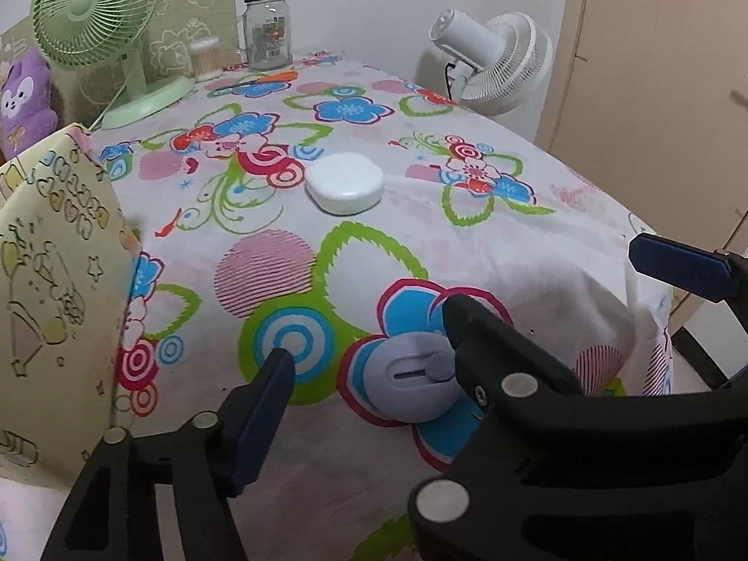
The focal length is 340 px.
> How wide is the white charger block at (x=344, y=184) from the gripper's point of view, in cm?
4.8 cm.
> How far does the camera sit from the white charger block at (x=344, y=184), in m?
0.197 m.
